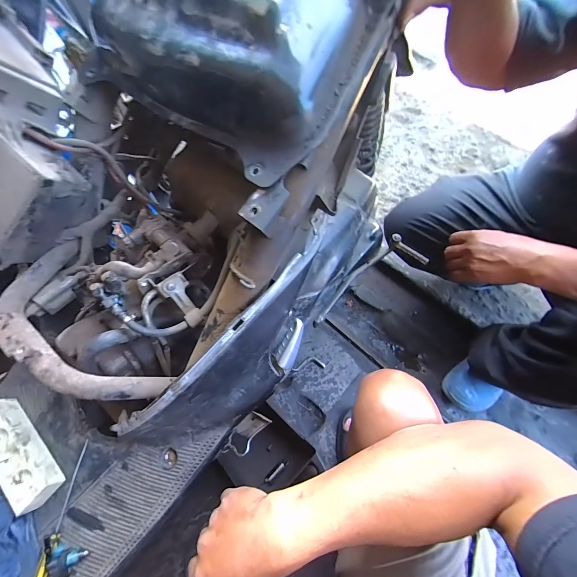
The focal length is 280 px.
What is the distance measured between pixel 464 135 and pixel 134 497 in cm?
156.9

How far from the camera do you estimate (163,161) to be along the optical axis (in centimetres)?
45.7

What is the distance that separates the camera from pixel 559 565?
0.19 meters

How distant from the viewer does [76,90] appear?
1.120ft

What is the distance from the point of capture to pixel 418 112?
4.177 ft

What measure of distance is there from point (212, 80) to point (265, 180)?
0.304 feet

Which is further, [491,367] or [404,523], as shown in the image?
[491,367]

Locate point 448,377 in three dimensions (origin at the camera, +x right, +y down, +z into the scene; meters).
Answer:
(0.427, 0.239, 0.748)

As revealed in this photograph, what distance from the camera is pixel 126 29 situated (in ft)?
0.89

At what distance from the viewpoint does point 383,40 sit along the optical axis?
0.893 feet

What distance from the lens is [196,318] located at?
35.3 cm

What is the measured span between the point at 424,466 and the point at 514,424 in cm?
67.4

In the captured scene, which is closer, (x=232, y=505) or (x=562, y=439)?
(x=232, y=505)

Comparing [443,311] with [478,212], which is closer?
[478,212]

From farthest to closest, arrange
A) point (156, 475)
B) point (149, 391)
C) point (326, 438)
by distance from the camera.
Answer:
point (326, 438) → point (156, 475) → point (149, 391)

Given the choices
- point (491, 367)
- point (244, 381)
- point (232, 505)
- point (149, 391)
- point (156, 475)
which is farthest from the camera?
point (491, 367)

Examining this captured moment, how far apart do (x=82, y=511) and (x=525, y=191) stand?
38.75 inches

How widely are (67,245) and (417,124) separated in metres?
1.39

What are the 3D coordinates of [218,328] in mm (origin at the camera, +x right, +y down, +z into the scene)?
(-79, 44, 314)

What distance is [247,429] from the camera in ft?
1.64

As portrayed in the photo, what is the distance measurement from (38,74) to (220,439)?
20.47 inches

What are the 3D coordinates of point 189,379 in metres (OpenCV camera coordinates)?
(-0.109, 0.101, 0.309)

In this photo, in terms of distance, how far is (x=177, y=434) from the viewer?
0.42 metres
